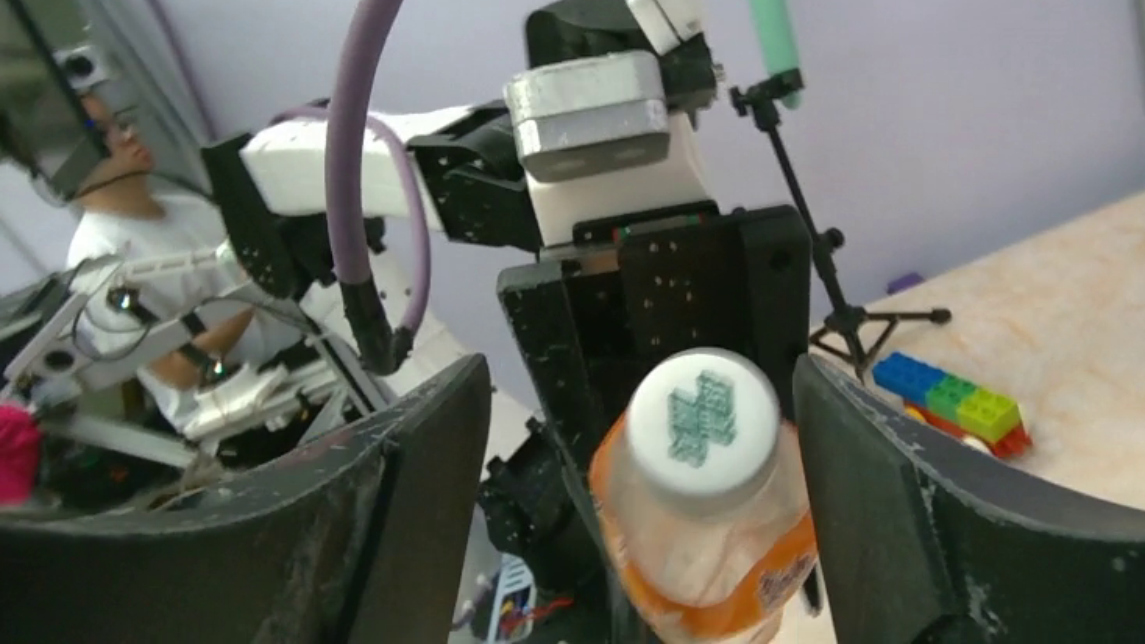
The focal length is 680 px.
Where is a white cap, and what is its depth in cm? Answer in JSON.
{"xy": [704, 410], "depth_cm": 12.8}
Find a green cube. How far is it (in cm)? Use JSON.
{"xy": [989, 410], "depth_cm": 50.8}
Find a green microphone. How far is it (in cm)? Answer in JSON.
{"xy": [779, 52], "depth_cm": 60.0}
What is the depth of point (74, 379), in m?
0.689
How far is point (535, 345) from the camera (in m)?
0.213
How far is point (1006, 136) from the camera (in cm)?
79.6
